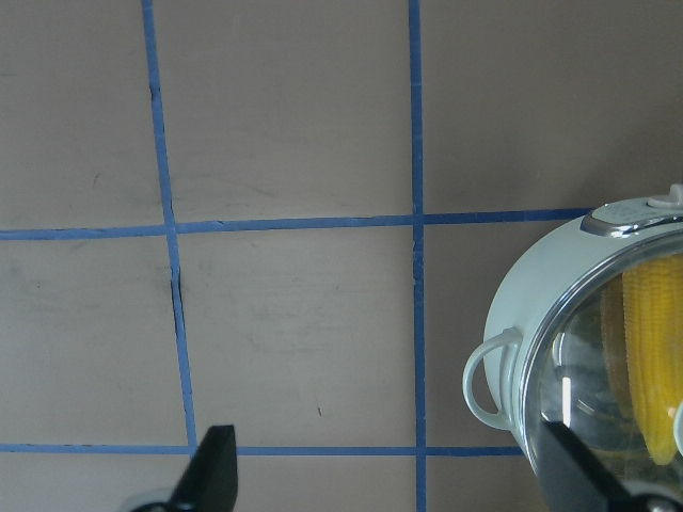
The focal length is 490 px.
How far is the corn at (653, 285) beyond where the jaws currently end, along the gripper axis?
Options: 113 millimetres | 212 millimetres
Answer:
212 millimetres
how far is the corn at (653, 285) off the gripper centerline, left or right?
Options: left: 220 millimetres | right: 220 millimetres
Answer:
right: 220 millimetres
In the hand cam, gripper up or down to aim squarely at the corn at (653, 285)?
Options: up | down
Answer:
up
